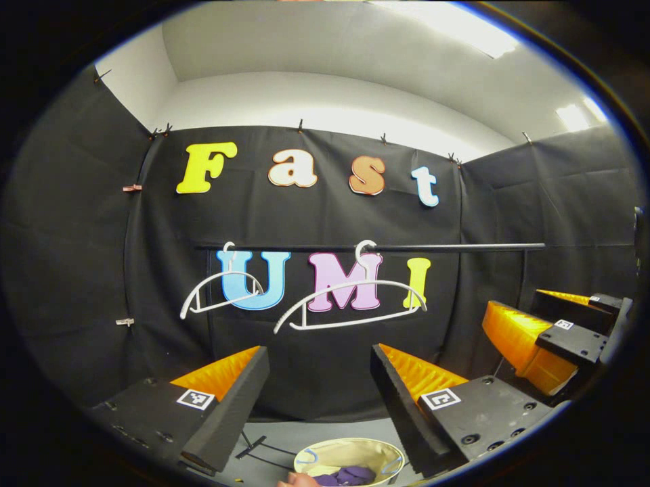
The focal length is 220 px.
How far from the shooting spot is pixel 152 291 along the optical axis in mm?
748

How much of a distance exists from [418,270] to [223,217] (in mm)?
952

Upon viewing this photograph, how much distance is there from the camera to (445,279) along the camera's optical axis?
1.05 metres

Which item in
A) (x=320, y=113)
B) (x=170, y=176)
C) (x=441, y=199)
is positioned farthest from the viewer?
(x=320, y=113)

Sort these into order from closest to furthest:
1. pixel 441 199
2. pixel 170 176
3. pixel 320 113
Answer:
1. pixel 170 176
2. pixel 441 199
3. pixel 320 113

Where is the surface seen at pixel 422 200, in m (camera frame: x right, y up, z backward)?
(0.493, 0.248, -1.004)

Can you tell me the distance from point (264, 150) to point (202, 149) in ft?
1.03

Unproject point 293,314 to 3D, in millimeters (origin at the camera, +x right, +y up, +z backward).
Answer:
(-136, -353, -890)

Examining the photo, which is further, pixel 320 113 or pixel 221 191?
pixel 320 113

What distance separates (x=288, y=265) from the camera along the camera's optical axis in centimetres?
90.6

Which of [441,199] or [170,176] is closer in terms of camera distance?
[170,176]

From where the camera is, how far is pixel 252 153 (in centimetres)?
90.2

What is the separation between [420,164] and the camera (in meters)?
1.04

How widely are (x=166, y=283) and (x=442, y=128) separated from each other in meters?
2.22

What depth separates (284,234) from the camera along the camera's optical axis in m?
0.91

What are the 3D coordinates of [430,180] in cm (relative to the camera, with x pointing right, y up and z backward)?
(57.4, 38.9, -102.9)

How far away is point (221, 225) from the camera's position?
0.85 m

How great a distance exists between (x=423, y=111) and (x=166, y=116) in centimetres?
194.6

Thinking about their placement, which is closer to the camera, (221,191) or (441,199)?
(221,191)

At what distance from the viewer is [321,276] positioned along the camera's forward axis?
0.93m

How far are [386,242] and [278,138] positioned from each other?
775mm

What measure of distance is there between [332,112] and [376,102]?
42.9 cm

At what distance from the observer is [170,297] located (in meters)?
0.77
